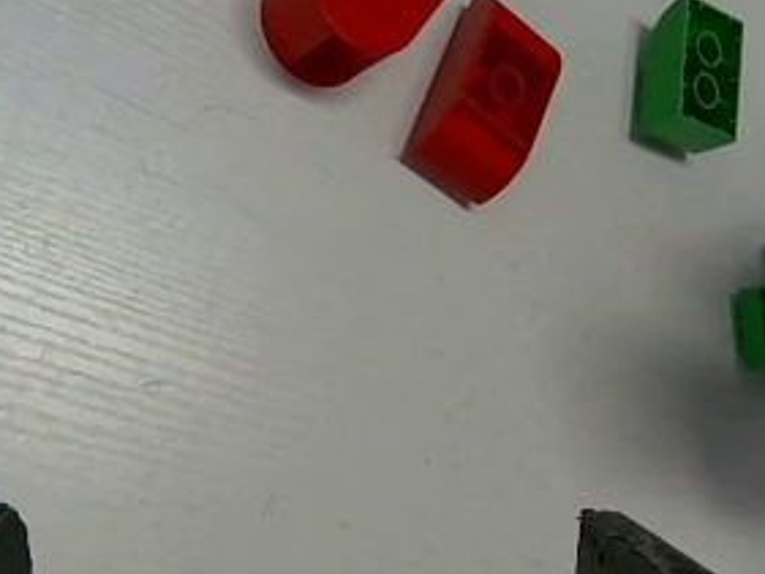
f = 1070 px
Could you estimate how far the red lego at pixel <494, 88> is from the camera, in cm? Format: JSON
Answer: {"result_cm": 34.3}
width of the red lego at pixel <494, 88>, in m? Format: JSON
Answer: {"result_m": 0.038}
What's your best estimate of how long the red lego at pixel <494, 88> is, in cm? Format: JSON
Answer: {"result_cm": 5.8}
